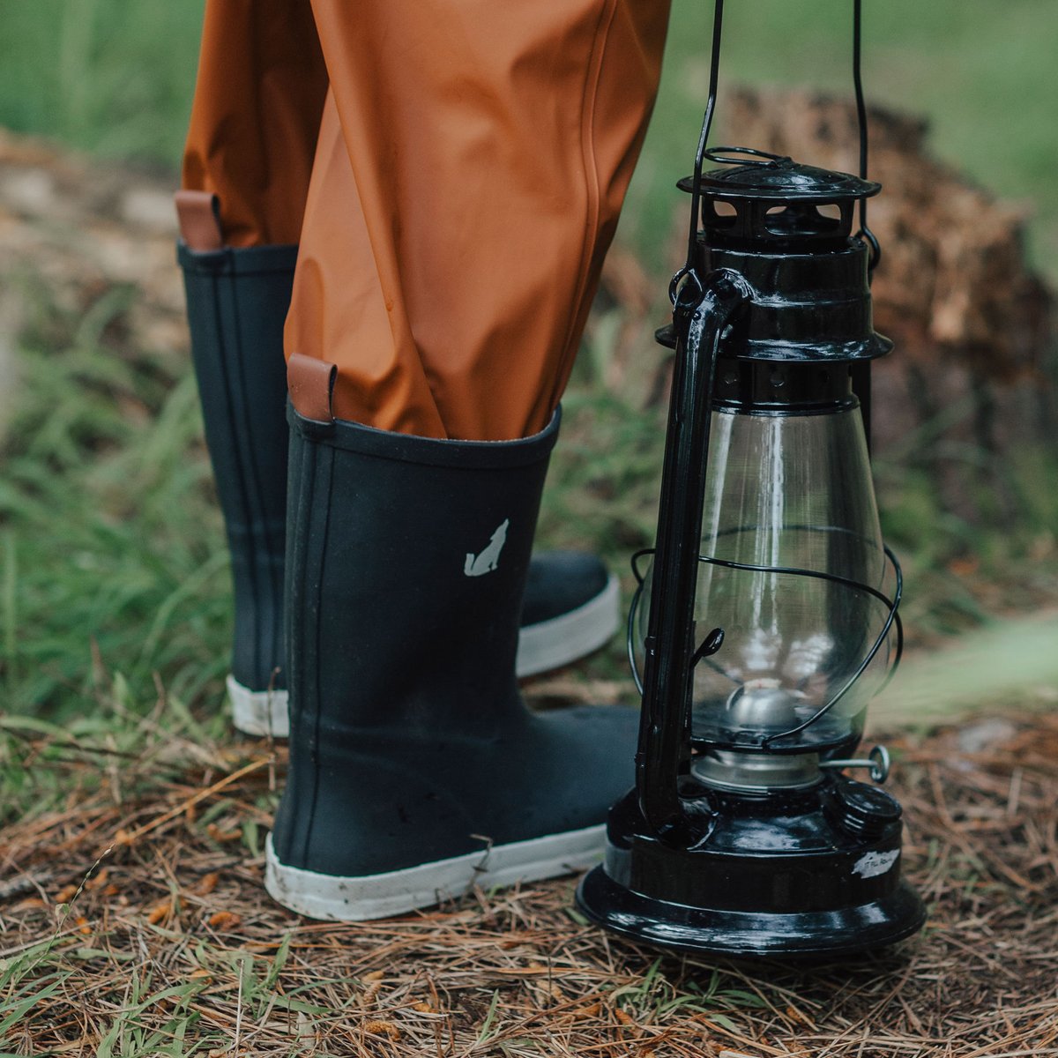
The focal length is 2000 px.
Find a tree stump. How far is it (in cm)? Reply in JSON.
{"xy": [933, 298], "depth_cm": 127.7}
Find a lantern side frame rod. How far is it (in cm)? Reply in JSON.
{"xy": [678, 548], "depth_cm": 71.4}
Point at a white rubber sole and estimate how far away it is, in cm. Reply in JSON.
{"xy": [529, 659], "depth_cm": 96.2}
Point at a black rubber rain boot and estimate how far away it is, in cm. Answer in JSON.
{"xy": [422, 678], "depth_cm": 79.3}
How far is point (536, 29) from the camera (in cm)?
69.6
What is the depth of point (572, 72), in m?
0.710
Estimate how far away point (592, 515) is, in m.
1.180
